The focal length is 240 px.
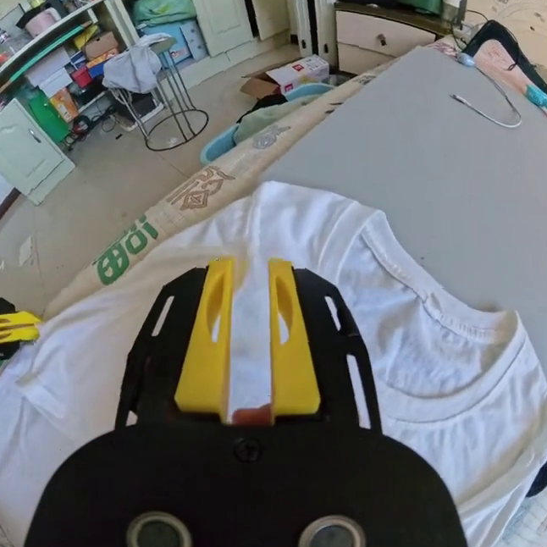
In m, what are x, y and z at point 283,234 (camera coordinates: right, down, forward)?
(0.009, -0.035, 0.213)

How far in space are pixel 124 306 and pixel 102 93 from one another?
212.8 centimetres

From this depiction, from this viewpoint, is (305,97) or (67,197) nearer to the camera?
(305,97)

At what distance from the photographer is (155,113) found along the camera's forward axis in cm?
130.7

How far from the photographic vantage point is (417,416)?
0.147 meters

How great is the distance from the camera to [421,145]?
0.260 metres

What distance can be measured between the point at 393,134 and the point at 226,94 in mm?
1496

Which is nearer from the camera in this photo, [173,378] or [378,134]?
[173,378]

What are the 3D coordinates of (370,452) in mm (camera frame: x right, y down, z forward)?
(24, 43, 45)

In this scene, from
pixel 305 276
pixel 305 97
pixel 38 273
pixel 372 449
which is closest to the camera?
pixel 372 449

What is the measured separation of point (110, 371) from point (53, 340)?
9.9 centimetres

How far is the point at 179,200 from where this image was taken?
28.8 cm

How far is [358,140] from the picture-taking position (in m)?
0.269

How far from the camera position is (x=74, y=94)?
106.8 cm

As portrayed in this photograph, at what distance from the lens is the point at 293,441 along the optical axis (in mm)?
48

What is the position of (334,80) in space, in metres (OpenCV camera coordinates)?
(0.392, -1.137, 1.113)

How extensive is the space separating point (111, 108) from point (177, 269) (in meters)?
2.228

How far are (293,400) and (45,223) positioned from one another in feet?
6.032

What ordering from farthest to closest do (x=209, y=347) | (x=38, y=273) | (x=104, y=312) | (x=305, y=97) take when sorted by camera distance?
(x=38, y=273) > (x=305, y=97) > (x=104, y=312) > (x=209, y=347)

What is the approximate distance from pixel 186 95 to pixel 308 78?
78.1 centimetres

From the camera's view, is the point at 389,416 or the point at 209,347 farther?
the point at 389,416

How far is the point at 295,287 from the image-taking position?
98 mm

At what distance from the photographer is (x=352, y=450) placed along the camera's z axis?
0.046 metres
